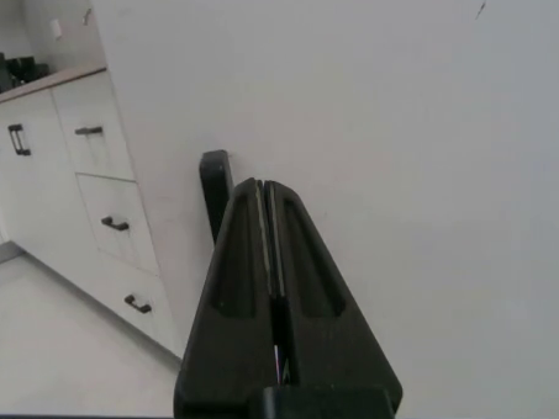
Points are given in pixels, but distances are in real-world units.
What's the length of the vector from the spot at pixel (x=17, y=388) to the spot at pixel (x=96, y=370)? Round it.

9 inches.

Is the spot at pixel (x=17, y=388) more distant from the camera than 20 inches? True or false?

True.

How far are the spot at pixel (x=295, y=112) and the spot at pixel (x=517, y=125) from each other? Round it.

8 inches.

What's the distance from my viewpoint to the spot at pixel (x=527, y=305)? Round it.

14 inches.

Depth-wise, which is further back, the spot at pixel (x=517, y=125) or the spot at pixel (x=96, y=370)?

The spot at pixel (x=96, y=370).

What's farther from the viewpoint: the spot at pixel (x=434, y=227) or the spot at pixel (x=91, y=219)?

The spot at pixel (x=91, y=219).

